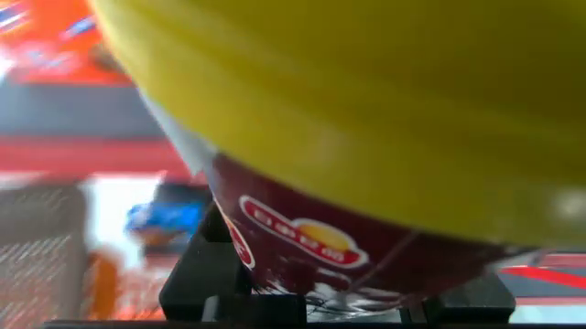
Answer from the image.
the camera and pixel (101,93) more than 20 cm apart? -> Yes
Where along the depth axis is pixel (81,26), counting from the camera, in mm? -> Roughly 279 mm
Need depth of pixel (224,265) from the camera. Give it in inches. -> Roughly 3.0 in
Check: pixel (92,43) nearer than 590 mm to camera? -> Yes
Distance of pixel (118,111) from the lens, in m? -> Roughly 0.299 m
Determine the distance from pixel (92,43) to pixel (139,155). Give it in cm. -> Roughly 11.8 cm
